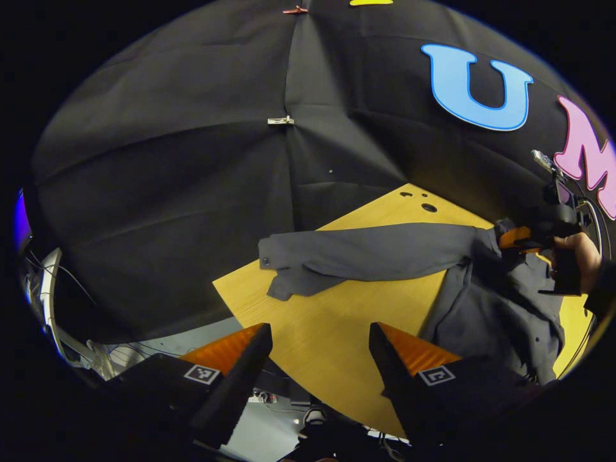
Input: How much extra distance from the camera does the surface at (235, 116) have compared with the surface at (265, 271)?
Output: 7.0 in
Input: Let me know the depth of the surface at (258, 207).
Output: 30.6 in
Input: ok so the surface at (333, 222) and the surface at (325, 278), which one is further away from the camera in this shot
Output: the surface at (333, 222)
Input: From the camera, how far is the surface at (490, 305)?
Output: 9.5 in
